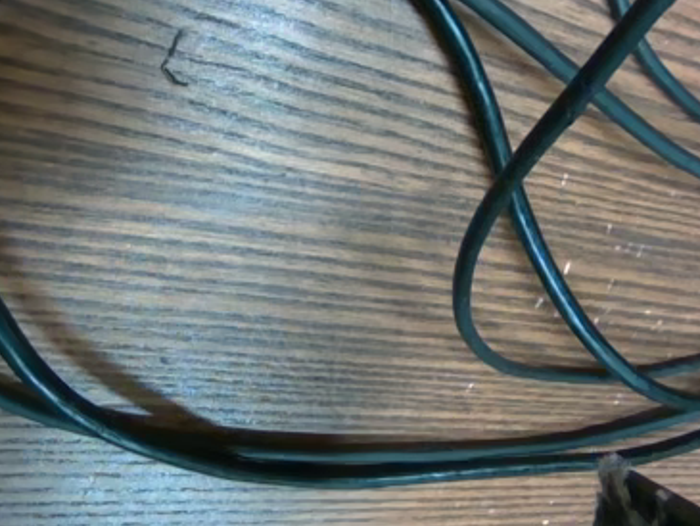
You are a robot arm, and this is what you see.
<question>Estimate the true distance between point [2, 452] and point [543, 10]. Measure in cm. Roughly is fine.</question>
<answer>14 centimeters</answer>
<question>Given point [217, 27] and point [169, 525], return the one closer to the camera.</question>
<answer>point [217, 27]</answer>
<question>camera to point [543, 10] distance pls
Measure in cm. Roughly is fine.</question>
<answer>13 centimeters</answer>
<question>How far into the scene is point [616, 206], counting from the camera, in cm? Roughly is fine.</question>
<answer>16 centimeters</answer>
